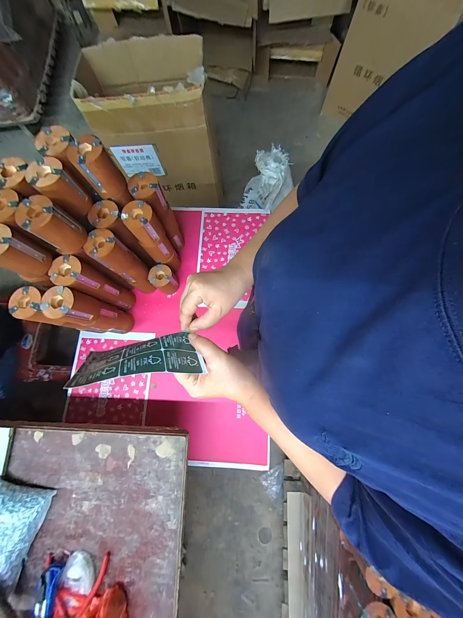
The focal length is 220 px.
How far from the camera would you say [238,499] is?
1.074m

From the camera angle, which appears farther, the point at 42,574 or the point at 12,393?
the point at 12,393

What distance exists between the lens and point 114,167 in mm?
513

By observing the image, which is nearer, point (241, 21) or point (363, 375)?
point (363, 375)

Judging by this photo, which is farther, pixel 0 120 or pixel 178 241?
pixel 0 120

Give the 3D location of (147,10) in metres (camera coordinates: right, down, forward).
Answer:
(-0.465, -1.658, 1.196)

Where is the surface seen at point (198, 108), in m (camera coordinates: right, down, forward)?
(-0.115, -0.701, 0.753)

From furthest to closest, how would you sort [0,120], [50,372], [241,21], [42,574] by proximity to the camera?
1. [0,120]
2. [241,21]
3. [50,372]
4. [42,574]

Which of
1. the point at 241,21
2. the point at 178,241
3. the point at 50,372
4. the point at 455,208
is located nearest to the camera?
the point at 455,208

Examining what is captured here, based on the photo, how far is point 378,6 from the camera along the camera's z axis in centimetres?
106.6

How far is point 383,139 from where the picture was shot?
0.158m

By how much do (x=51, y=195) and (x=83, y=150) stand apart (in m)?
0.123

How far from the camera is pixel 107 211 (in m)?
0.555

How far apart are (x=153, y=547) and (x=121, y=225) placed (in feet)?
2.436

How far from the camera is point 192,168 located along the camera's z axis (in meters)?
0.999

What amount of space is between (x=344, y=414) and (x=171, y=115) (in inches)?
40.52

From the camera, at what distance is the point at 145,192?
0.558 meters

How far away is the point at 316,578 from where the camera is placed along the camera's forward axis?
0.793 metres

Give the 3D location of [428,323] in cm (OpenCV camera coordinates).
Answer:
(10.5, 0.8, 11.5)

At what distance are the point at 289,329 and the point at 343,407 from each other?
0.236ft

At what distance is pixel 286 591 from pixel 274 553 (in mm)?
110

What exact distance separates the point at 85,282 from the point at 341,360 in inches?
24.05

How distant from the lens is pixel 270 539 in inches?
39.66
